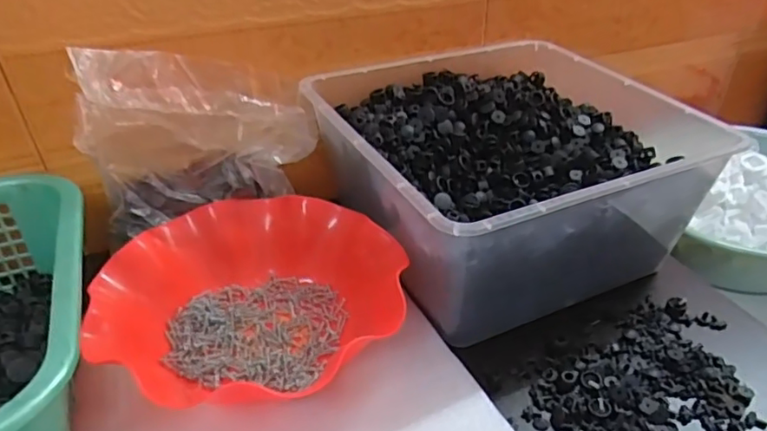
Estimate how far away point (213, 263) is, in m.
0.427
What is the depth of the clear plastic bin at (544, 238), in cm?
55.1
